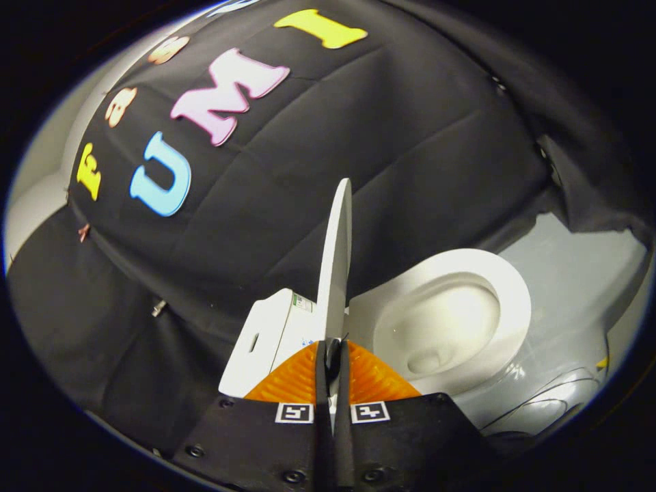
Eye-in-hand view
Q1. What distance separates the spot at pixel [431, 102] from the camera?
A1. 48.6 centimeters

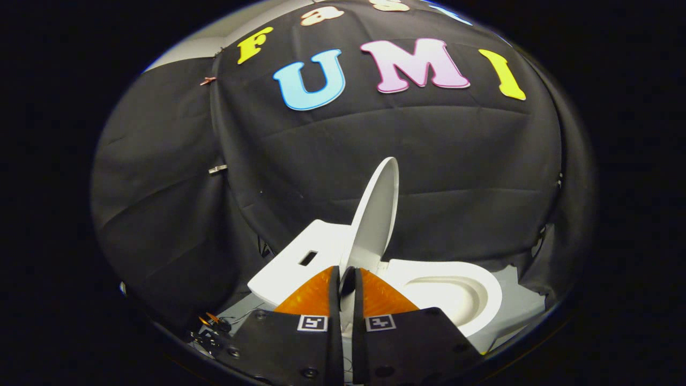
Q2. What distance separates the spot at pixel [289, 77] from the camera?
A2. 63.7 centimeters

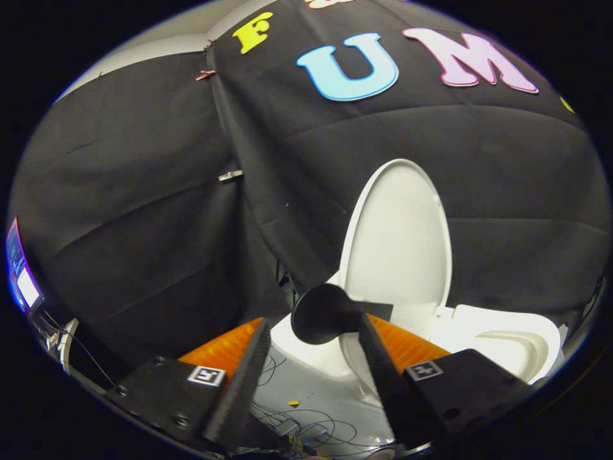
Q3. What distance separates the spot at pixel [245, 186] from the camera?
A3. 102.6 centimeters

